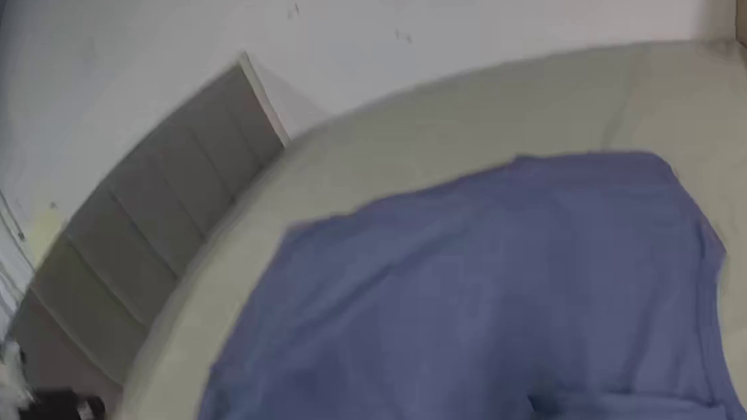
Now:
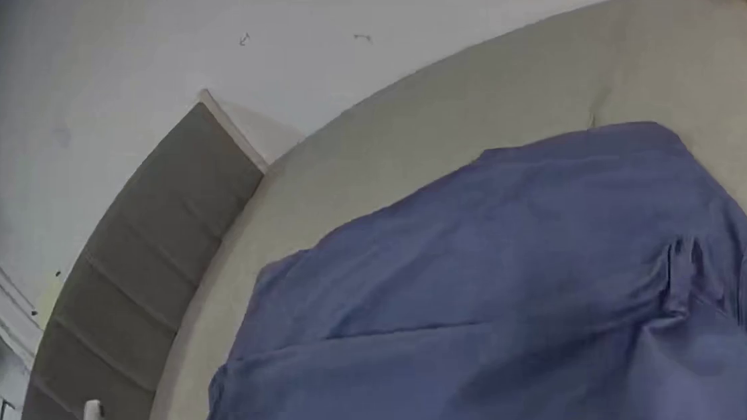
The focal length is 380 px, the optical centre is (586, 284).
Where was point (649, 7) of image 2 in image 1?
[662, 55]
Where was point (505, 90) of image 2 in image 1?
[531, 109]
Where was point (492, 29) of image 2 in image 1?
[521, 51]
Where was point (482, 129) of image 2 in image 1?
[509, 138]
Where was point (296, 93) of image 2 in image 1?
[330, 74]
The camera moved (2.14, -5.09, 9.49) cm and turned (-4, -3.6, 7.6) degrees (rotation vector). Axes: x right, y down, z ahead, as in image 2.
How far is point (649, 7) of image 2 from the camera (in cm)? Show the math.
In image 1: (662, 55)
Lens distortion: too large to triangulate
Depth by eye ~ 63.8 cm
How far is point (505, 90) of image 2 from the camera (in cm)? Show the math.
In image 1: (531, 109)
Lens distortion: too large to triangulate
Depth by eye ~ 54.2 cm
